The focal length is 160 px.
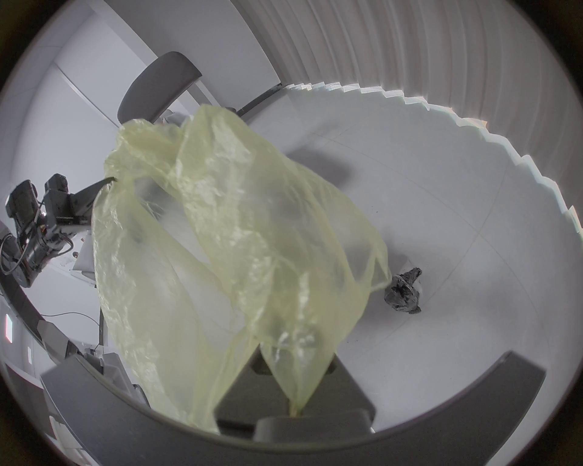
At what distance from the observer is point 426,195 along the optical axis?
1.482 feet

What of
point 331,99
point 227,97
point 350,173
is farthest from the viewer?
point 227,97

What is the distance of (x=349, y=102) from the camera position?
926 mm

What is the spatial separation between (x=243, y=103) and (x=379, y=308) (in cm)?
254.4

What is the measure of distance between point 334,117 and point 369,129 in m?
0.311

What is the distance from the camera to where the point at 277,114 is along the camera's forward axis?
129.8 cm

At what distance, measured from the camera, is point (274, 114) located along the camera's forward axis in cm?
134.0

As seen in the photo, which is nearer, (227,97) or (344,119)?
(344,119)

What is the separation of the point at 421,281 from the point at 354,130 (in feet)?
2.658

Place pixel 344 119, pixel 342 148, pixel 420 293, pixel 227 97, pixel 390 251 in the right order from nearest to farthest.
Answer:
pixel 420 293 → pixel 390 251 → pixel 342 148 → pixel 344 119 → pixel 227 97

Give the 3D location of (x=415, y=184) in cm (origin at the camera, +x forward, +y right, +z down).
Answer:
(48.7, 46.8, -18.6)

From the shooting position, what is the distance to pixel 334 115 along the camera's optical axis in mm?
901

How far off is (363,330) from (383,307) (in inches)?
3.40

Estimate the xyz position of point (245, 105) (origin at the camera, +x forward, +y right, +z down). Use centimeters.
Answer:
(174.7, -63.7, -174.0)

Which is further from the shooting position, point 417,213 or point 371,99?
point 371,99

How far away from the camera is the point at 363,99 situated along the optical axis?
0.883 metres

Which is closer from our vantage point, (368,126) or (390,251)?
(390,251)

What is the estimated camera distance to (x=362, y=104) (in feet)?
2.794

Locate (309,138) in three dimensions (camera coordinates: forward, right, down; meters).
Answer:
(0.880, 0.108, -0.584)

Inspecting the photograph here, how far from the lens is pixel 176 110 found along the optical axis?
124.5 cm

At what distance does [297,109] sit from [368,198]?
1171mm

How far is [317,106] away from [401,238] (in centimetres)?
122.2

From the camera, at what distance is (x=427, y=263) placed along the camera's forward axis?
373 millimetres
